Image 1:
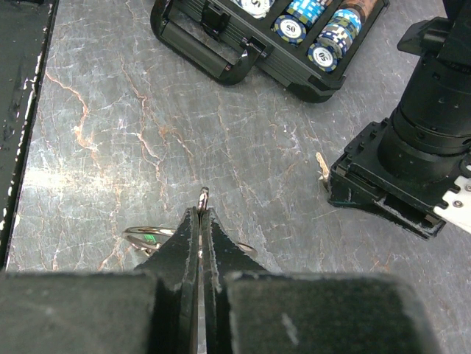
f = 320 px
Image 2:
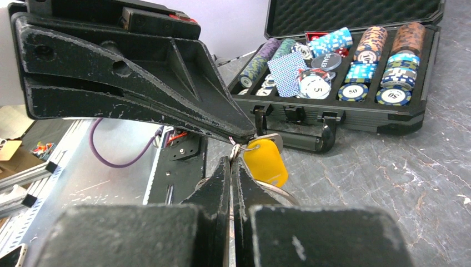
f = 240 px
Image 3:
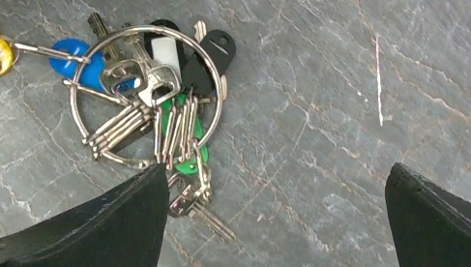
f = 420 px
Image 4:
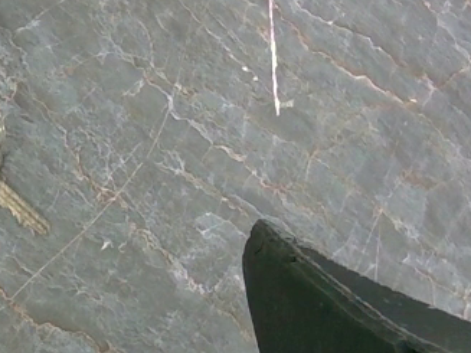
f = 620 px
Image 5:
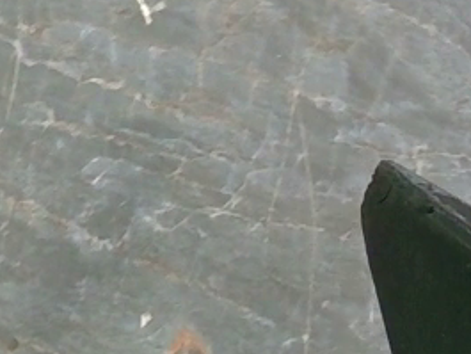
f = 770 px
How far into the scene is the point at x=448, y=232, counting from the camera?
11.2cm
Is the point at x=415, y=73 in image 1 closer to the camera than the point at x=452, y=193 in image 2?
yes
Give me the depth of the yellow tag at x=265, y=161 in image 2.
16.0cm
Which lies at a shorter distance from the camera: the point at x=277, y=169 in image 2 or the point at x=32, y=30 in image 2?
the point at x=32, y=30 in image 2
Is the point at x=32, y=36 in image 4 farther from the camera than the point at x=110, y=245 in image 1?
no
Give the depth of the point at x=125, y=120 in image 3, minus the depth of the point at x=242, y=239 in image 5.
-9.1cm
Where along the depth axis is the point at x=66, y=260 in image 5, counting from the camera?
29.9cm
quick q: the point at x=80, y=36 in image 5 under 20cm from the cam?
no
